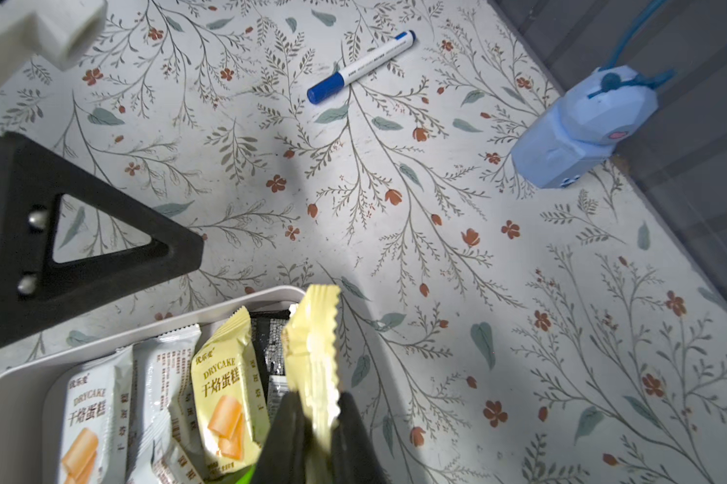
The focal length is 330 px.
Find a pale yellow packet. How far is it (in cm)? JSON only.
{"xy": [226, 380], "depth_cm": 20.2}
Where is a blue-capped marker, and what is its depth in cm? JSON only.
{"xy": [353, 71], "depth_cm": 34.1}
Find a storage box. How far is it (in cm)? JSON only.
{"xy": [5, 428], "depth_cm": 17.8}
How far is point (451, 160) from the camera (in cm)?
32.7
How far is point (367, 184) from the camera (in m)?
0.31
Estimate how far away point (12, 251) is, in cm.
10.6
